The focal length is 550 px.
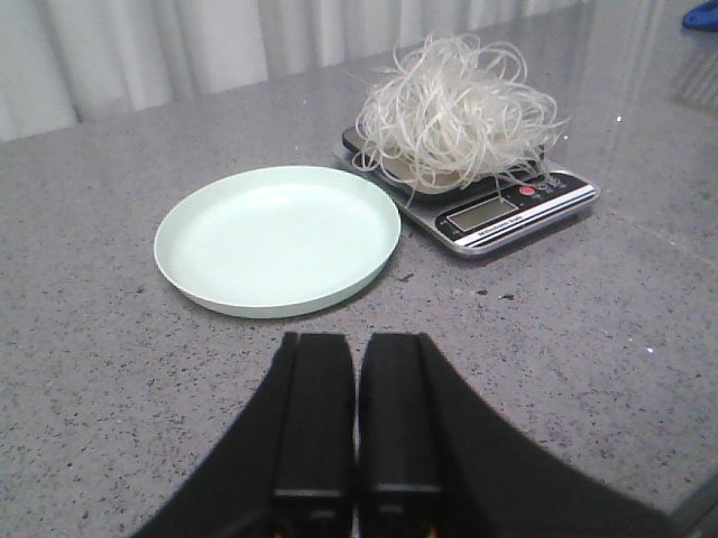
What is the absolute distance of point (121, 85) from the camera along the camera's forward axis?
0.669 metres

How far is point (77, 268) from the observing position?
419 mm

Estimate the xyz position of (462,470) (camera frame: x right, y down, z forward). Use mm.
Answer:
(13, 29, 70)

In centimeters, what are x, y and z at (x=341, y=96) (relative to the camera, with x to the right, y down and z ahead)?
(-2.3, -18.5, 69.0)

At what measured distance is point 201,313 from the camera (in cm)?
37.1

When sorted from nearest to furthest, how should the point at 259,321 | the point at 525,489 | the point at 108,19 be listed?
the point at 525,489
the point at 259,321
the point at 108,19

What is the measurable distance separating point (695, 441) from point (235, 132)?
0.507 m

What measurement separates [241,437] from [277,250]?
0.346 metres

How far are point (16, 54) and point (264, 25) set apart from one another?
28.8cm

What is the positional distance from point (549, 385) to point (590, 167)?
277mm

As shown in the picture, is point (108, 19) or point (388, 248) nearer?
point (388, 248)

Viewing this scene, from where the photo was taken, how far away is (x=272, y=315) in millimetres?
355

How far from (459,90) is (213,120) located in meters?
0.338

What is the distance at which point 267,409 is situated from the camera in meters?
0.086

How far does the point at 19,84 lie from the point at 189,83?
0.195 m

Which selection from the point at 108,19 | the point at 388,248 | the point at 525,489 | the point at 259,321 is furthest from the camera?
the point at 108,19

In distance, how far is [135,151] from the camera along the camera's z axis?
0.584 metres

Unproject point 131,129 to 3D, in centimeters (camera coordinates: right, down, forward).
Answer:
(-26.0, -13.1, 63.0)

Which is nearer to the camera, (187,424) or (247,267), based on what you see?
(187,424)

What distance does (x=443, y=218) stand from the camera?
41.4 cm

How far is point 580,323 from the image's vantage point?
0.351 metres

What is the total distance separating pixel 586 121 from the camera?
1.973 feet

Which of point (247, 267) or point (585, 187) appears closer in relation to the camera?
point (247, 267)
